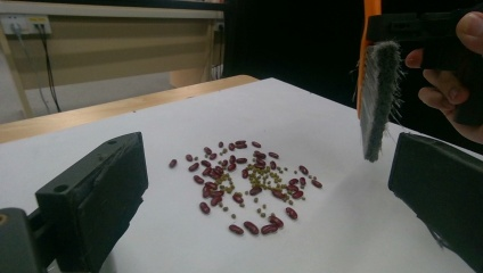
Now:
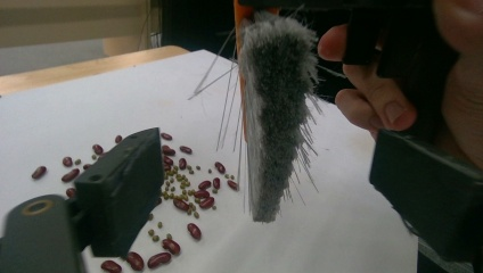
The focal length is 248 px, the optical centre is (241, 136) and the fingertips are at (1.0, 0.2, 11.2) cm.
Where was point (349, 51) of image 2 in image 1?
[424, 62]
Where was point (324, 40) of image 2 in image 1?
[409, 57]
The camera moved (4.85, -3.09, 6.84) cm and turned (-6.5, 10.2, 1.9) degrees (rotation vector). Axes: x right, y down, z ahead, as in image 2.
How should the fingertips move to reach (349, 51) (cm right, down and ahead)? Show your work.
Match in image 1: (424, 62)
Lens distortion: too large to triangulate
Estimated depth ≈ 13.8 cm
Right of the camera = (x - centre x) × depth / focal length = (349 - 241) × 13.8 / 248 = 6.0 cm
Down from the camera = (y - centre y) × depth / focal length = (51 - 136) × 13.8 / 248 = -4.7 cm
Offset = (right, down, depth) - fingertips = (6.0, -4.7, 13.8) - (1.0, 0.2, 11.2) = (5.0, -4.9, 2.6) cm
Would the fingertips close on that exact spot? no
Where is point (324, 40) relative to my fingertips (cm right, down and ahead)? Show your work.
Match in image 1: (409, 57)
Lens distortion: small, but the point shifts too little to triangulate reliably
Estimated depth ≈ 14.3 cm
Right of the camera = (x - centre x) × depth / focal length = (324 - 241) × 14.3 / 248 = 4.8 cm
Down from the camera = (y - centre y) × depth / focal length = (40 - 136) × 14.3 / 248 = -5.5 cm
Offset = (right, down, depth) - fingertips = (4.8, -5.5, 14.3) - (1.0, 0.2, 11.2) = (3.8, -5.7, 3.1) cm
Would the fingertips close on that exact spot? no
